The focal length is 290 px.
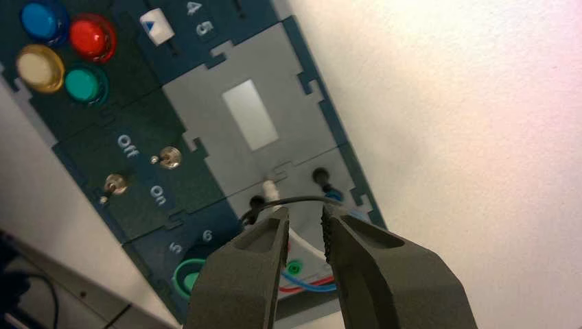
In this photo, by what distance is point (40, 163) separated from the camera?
32.3cm

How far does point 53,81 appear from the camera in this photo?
21.1cm

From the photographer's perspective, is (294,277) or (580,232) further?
(580,232)

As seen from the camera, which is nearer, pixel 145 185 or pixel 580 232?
pixel 145 185

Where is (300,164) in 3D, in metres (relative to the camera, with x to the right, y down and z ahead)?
(0.009, 0.001, 0.229)

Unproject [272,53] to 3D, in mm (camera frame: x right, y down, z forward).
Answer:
(-12, -78, 206)

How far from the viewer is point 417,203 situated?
0.329m

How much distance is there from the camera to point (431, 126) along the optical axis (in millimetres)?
304

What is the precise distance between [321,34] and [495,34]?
0.546 feet

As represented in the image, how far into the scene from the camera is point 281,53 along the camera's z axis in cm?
20.6

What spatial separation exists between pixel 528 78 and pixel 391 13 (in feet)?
0.504

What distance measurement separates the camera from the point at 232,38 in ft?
0.669

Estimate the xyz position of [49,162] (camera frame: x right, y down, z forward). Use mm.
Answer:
(-267, -1, 322)

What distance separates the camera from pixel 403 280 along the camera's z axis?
73 mm

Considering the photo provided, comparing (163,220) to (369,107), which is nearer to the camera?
(163,220)

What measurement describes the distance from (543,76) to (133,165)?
15.41 inches

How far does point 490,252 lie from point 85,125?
1.432 ft

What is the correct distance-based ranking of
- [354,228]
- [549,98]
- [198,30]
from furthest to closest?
[549,98], [198,30], [354,228]

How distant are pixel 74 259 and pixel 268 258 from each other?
38.8 cm

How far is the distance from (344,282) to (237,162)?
141mm

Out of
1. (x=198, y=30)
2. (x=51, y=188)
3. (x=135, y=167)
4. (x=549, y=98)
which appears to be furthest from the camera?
(x=51, y=188)

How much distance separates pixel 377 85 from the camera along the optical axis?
11.55 inches

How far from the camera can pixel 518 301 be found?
36.2cm
